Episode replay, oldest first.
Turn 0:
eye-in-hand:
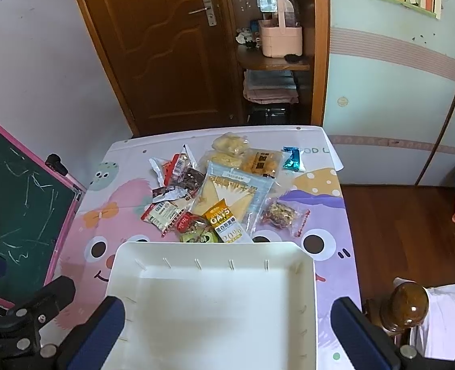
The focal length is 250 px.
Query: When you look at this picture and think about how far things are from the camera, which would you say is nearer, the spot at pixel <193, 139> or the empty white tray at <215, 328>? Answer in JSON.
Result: {"estimate": "empty white tray at <215, 328>"}
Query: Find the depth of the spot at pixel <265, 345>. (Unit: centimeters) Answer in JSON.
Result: {"estimate_cm": 31.8}
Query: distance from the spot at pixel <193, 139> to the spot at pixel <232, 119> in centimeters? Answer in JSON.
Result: {"estimate_cm": 111.4}
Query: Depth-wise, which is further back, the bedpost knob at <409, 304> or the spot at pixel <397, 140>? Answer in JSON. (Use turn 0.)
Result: {"estimate": "spot at pixel <397, 140>"}
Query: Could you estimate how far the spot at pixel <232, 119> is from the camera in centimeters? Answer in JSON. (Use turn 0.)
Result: {"estimate_cm": 174.4}
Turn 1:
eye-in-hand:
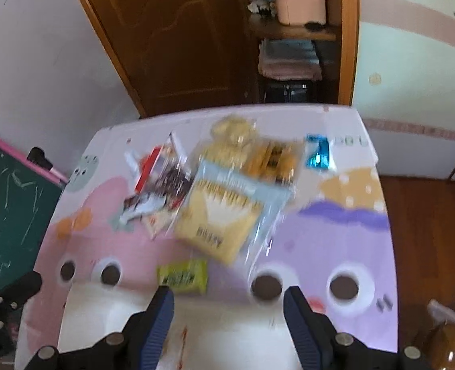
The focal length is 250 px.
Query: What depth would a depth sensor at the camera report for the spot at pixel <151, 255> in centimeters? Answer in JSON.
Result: {"estimate_cm": 35.1}
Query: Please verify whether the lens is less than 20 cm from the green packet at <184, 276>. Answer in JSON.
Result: {"estimate": false}
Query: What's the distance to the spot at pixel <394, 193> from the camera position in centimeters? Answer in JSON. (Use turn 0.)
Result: {"estimate_cm": 127.8}
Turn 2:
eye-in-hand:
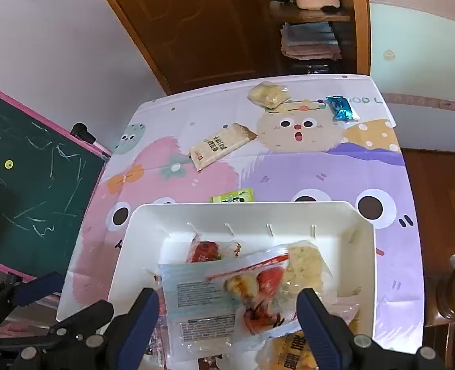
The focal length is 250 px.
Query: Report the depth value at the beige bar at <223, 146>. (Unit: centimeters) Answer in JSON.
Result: {"estimate_cm": 46.8}
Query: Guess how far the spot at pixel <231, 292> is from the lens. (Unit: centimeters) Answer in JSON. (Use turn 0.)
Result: {"estimate_cm": 38.6}
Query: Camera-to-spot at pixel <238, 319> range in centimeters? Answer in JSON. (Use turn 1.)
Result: {"estimate_cm": 26.7}
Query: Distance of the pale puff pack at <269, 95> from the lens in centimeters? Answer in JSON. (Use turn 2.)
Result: {"estimate_cm": 49.7}
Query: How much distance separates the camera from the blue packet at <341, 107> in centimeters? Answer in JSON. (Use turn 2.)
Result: {"estimate_cm": 42.5}
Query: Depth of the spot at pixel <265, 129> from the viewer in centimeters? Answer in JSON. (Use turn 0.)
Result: {"estimate_cm": 68.4}
